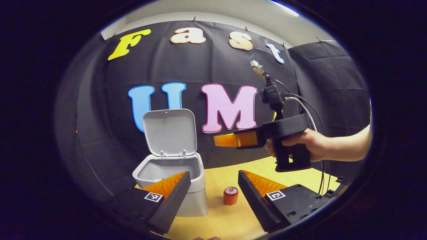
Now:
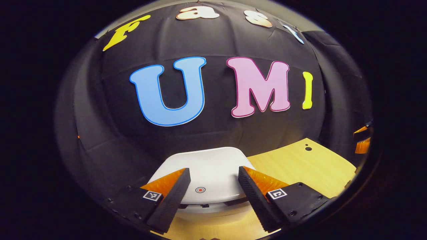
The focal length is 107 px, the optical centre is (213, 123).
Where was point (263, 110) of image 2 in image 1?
[229, 128]
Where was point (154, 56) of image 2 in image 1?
[149, 78]
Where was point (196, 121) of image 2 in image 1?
hidden
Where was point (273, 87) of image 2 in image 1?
[239, 109]
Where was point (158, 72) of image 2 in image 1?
[150, 92]
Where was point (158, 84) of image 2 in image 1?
[149, 102]
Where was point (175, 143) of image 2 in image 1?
hidden
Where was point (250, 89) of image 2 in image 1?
[218, 111]
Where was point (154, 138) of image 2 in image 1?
[141, 144]
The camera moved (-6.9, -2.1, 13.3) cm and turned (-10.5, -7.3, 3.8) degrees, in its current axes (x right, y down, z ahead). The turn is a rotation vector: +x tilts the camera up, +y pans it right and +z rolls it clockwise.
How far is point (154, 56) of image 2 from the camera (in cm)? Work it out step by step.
Same point in image 1: (149, 78)
Lens distortion: too large to triangulate
Depth by eye: about 31.3 cm
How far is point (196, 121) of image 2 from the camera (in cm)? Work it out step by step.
Same point in image 1: hidden, so can't triangulate
Depth by eye: about 45.8 cm
